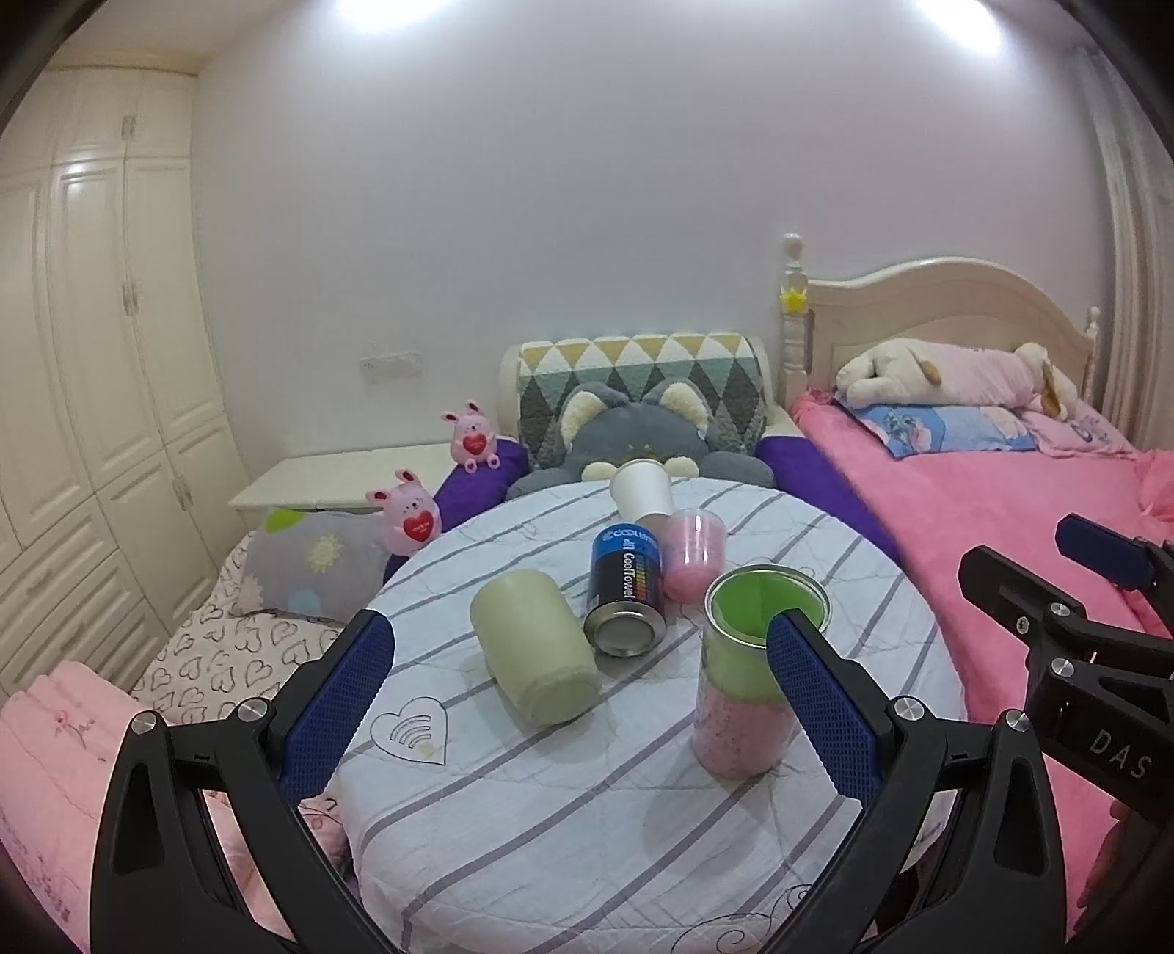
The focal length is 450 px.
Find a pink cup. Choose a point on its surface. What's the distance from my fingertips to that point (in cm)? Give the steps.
Where the fingertips would meet: pixel (575, 600), depth ≈ 13.1 cm
Pink cup: pixel (690, 544), depth ≈ 38.6 cm
Forward = object depth − fingertip depth = 38.6 − 13.1 = 25.5 cm
Right of the fingertips ≈ 10.1 cm
Down from the fingertips ≈ 2.0 cm
Distance = √(forward² + right² + down²) = √(25.5² + 10.1² + 2.0²) = 27.5 cm
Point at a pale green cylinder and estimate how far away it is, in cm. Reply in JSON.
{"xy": [540, 657], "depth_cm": 28.2}
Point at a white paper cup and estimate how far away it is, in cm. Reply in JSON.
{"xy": [642, 488], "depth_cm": 48.3}
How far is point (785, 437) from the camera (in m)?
1.044
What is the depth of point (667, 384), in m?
1.094
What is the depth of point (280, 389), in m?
1.463
